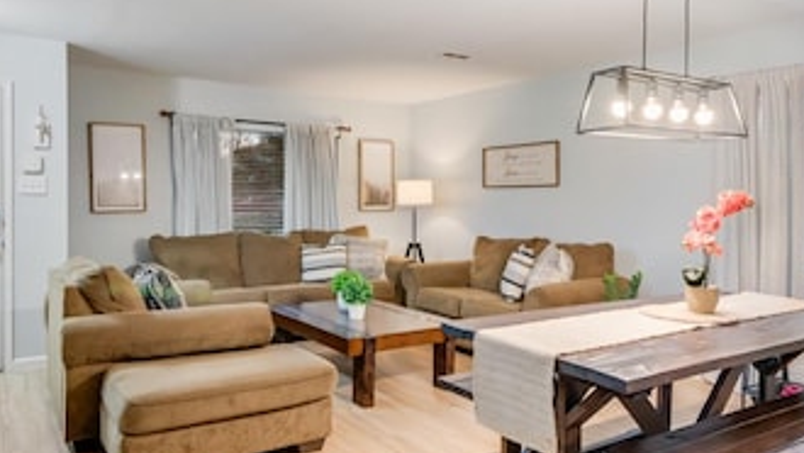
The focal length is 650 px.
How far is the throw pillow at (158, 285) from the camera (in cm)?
355.5
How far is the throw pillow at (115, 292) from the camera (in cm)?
313.9
